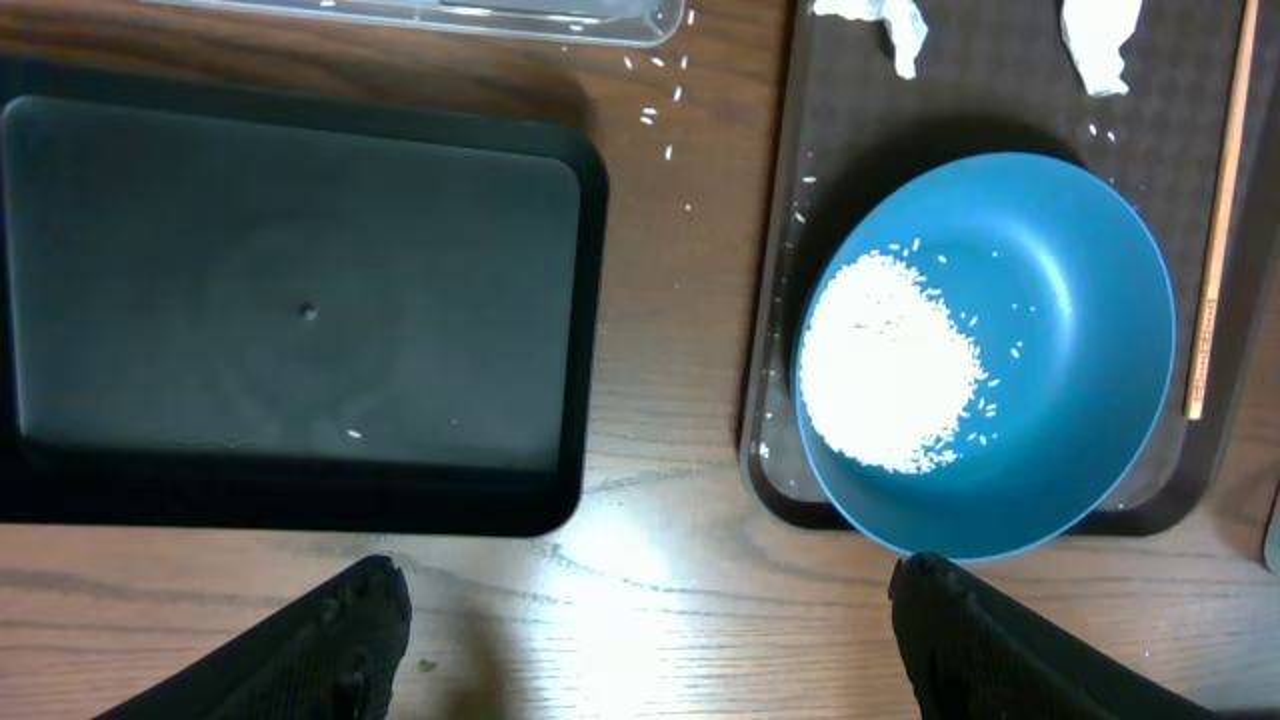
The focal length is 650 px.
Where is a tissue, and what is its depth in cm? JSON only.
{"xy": [1101, 33], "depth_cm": 33.1}
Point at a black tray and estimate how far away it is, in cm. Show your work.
Position in the image: (305, 263)
Opposite edges: (292, 527), (304, 99)
Size in pixels = √((304 − 292)² + (527 − 99)²) = 428 px
Actual size ≈ 18.7 cm
Depth = focal length × actual size / size in pixels = 650 × 18.7 / 428 = 28.4 cm
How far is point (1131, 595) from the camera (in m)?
0.413
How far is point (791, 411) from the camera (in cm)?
34.8
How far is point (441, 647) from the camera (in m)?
0.347
